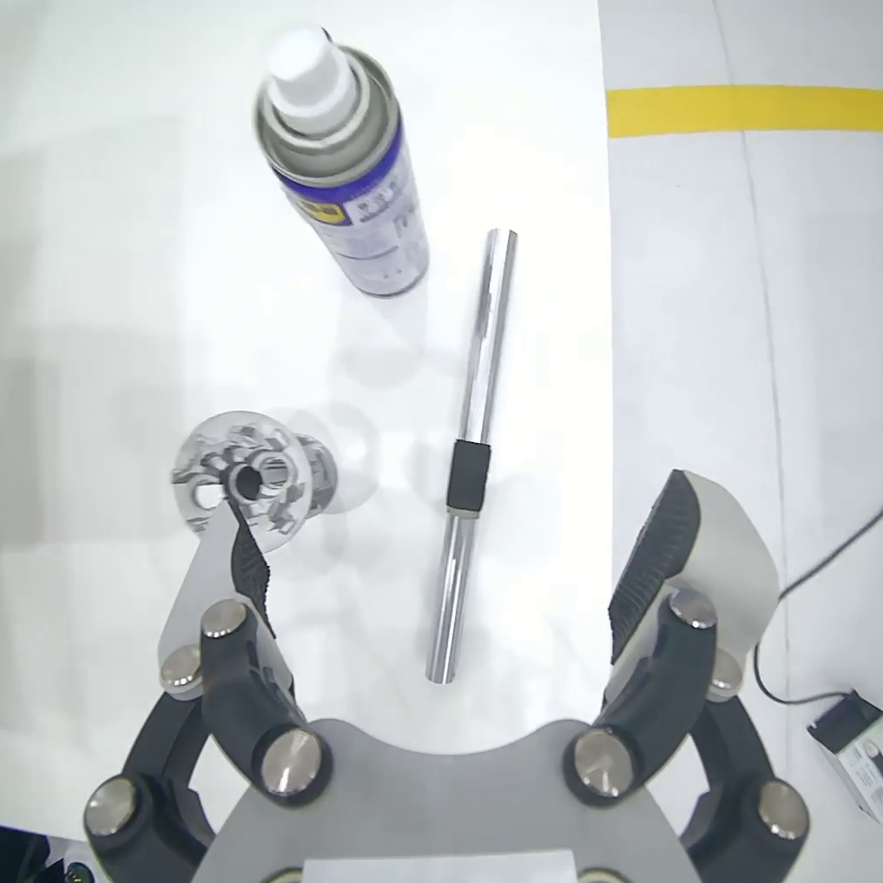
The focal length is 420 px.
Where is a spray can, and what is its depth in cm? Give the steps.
Position in the image: (350, 174)
Edge pixels: (276, 177), (407, 150)
Apparent span = sqrt((407 - 276)^2 + (177 - 150)^2) = 134 px
Physical span: about 4.3 cm
Depth = focal length * physical span / apparent span = 420 * 4.3 / 134 = 13.5 cm
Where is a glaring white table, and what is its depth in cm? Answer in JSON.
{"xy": [82, 260], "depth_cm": 21.9}
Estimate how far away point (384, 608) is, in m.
0.226
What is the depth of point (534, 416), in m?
0.220
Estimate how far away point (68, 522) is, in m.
0.228
